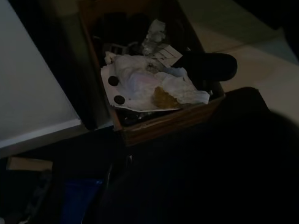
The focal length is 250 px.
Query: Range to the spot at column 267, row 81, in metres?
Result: 0.925 metres
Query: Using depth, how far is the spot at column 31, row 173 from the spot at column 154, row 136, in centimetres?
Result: 39.6 centimetres
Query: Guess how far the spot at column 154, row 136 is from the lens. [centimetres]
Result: 77.7 centimetres
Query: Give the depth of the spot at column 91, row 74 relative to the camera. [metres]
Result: 0.869 metres
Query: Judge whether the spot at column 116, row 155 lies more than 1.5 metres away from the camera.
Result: No
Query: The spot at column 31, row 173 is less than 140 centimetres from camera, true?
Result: Yes
